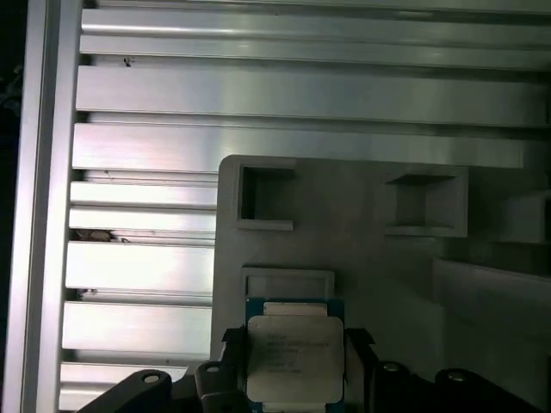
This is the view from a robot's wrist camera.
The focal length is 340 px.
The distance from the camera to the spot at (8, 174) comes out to 24 cm.
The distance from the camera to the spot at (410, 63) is 23 cm.
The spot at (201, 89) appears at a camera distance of 23 cm.
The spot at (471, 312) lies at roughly 18 cm from the camera.
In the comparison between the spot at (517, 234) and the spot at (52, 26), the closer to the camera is the spot at (517, 234).
